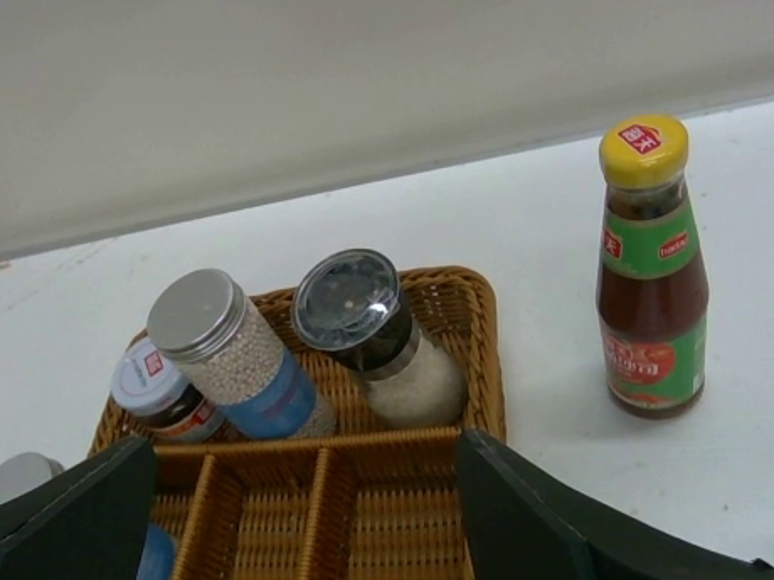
I'm about to grab the sauce bottle. How wide is it, in cm? A rough figure will do.
4

How far back from the lens is the sauce bottle, in cm? A rough figure will do.
30

